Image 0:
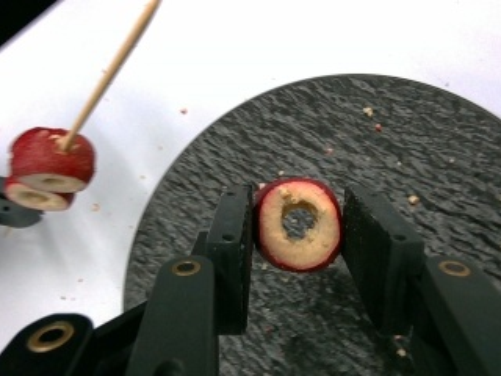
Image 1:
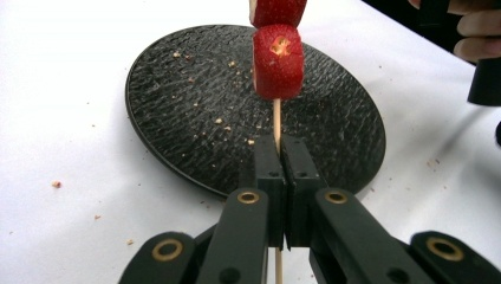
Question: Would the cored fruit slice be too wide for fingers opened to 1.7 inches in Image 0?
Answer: No

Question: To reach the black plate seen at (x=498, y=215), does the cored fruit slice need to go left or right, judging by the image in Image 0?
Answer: Right

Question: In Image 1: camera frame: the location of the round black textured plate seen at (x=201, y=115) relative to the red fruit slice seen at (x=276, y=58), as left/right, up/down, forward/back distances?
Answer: Left: 1.8 inches, down: 0.4 inches, forward: 4.1 inches

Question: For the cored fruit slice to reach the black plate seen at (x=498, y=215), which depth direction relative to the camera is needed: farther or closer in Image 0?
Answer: Farther

